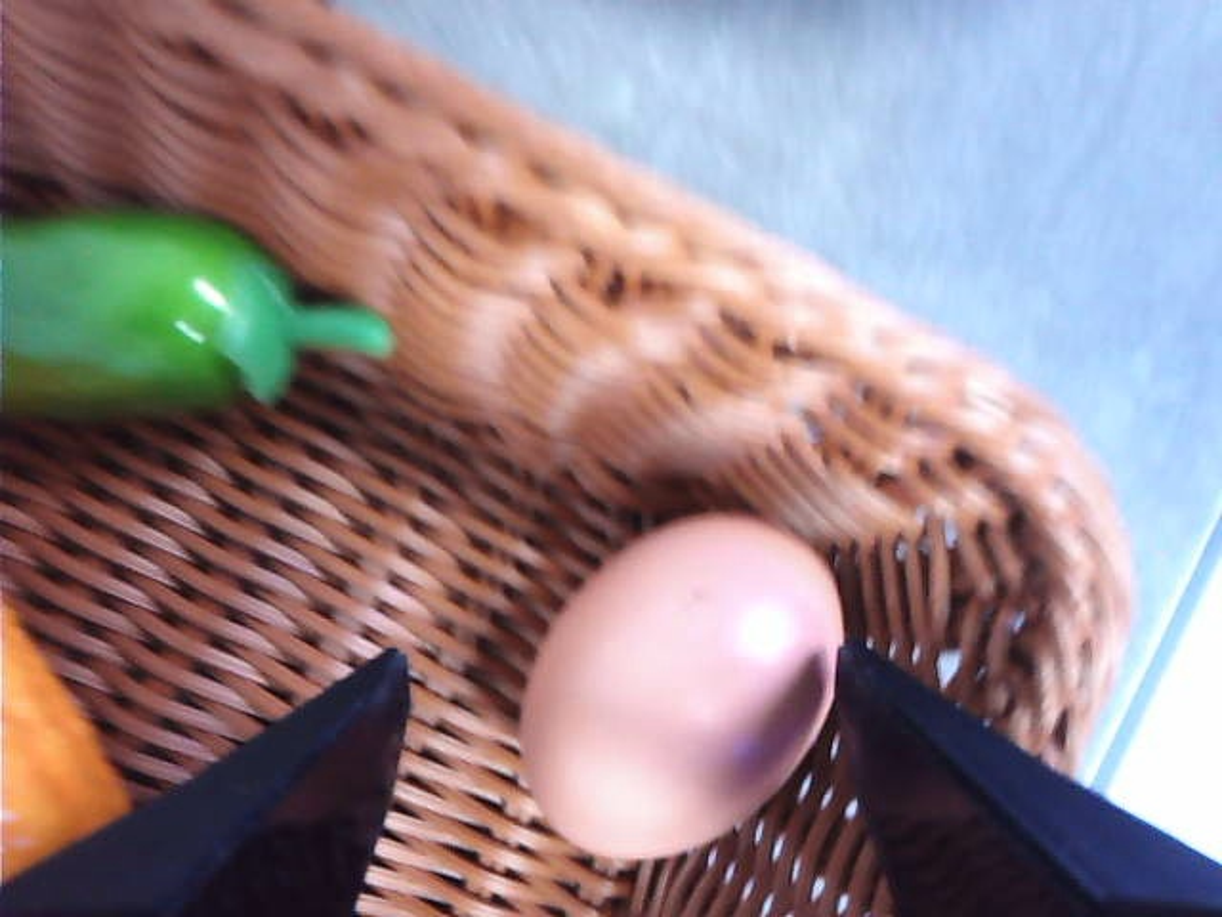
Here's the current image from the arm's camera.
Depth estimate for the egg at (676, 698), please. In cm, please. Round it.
13 centimeters

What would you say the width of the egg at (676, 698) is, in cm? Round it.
4 centimeters

